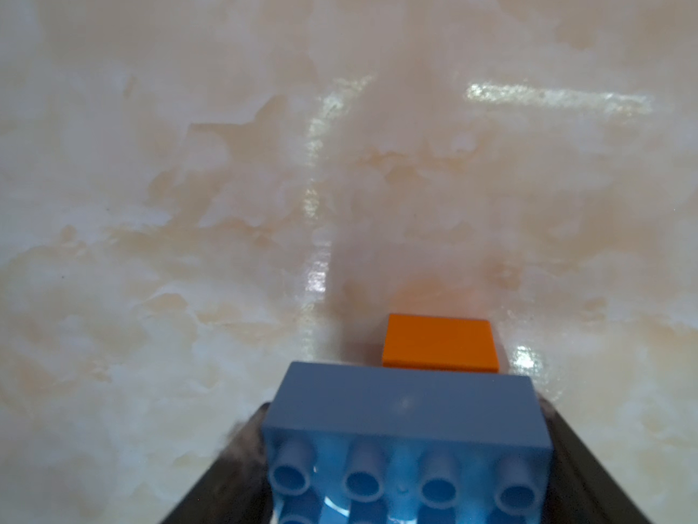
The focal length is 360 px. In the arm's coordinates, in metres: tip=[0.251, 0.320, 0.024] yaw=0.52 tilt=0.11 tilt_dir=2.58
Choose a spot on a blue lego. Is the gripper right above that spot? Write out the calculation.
Blue lego: at (409, 459)
Where the gripper would land: (396, 431)
Error right in the image ~ 0.003 m
Error up in the image ~ 0.014 m, after correcting for the viewing angle (in raw pixels, the point is below the landing spot)
Image right, in the arm's axes = (cos(yaw), sin(yaw)) = (cos(0.52), sin(0.52)) = (0.868, 0.497)
Image up, in the arm's axes = (-sin(yaw), cos(yaw)) = (-0.497, 0.868)
Move = error right * image right + error up * image up = 0.003 * (0.868, 0.497) + 0.014 * (-0.497, 0.868) = (-0.004, 0.014) m
Goal = tip + move = (0.251, 0.320) + (-0.004, 0.014) = (0.247, 0.334) m
Distance to move = sqrt((-0.004)**2 + 0.014**2) = 0.015 m
Lined up (within 0.02 m)? 0.015 < 0.02, so yes
